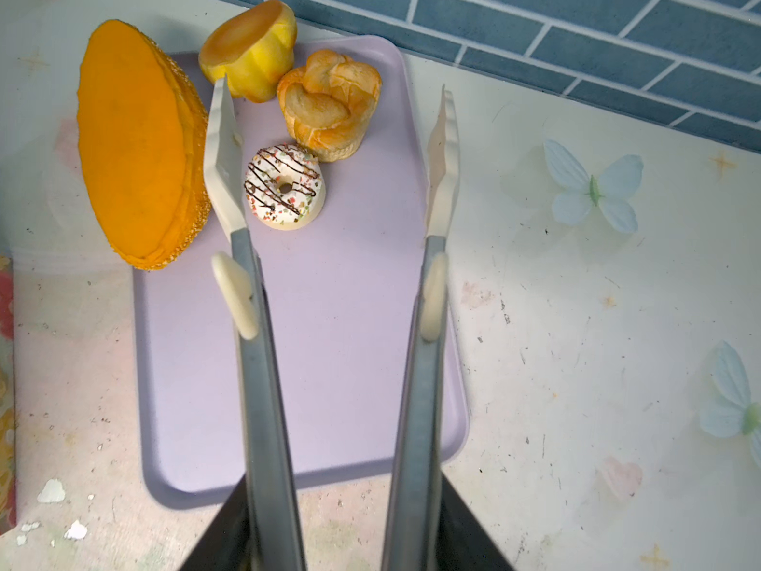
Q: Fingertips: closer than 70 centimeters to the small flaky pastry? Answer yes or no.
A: yes
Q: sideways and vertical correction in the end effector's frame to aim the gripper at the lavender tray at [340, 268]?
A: right by 0.7 centimeters, down by 2.7 centimeters
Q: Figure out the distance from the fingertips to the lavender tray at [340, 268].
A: 21.6 centimeters
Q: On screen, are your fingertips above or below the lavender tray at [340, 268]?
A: below
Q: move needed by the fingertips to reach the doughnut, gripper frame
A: left by 4.0 centimeters, up by 3.7 centimeters, forward by 22.6 centimeters
